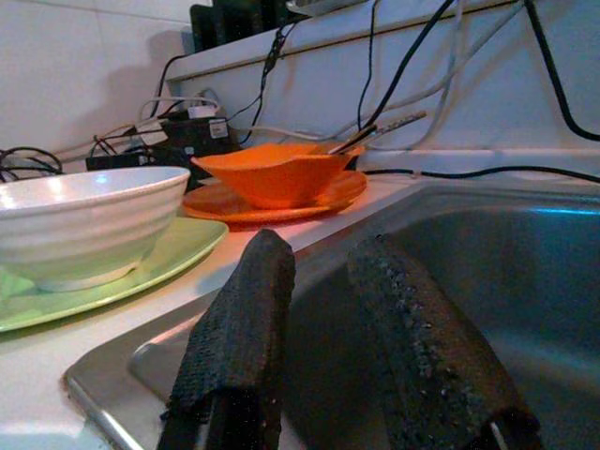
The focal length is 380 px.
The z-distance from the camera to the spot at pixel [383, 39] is 49.2cm.
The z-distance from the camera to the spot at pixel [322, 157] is 36.1cm.
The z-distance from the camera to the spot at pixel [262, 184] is 37.7cm.
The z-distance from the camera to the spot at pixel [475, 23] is 42.2cm.
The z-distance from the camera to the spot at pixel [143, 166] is 59.0cm.
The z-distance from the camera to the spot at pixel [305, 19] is 56.1cm.
